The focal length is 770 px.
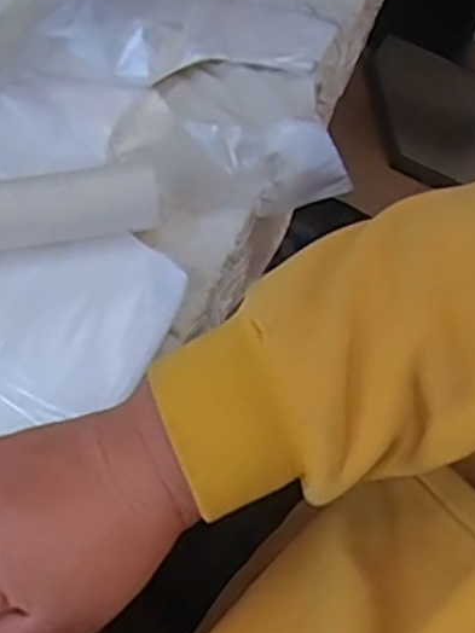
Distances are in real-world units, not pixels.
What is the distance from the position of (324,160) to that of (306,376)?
0.211 meters

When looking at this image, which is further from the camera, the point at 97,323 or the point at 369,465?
the point at 97,323

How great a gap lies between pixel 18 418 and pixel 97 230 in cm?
11.3

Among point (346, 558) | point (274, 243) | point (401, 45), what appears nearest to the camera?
point (346, 558)

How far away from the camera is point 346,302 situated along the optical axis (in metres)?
0.309

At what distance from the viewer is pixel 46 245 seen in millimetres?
441

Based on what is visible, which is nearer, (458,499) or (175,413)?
(175,413)

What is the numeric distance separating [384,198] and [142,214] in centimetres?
42.6

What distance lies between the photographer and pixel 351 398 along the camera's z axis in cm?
30.5

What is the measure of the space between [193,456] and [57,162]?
0.783ft

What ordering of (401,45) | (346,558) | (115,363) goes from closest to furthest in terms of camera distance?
1. (346,558)
2. (115,363)
3. (401,45)

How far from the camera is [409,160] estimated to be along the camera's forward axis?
0.825 meters

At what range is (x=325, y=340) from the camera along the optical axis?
30.6 cm

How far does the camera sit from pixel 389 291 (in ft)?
1.007

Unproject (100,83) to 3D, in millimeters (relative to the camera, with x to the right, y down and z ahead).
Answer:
(-88, -151, 494)

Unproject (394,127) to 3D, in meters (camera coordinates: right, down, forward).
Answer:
(0.178, -0.213, 0.849)

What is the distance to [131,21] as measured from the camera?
504 millimetres

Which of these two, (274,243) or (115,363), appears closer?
(115,363)

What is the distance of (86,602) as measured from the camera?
308 mm

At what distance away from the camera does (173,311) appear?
0.422 m

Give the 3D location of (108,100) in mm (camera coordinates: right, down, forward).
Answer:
(-83, -139, 492)

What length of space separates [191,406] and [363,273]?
0.287 feet
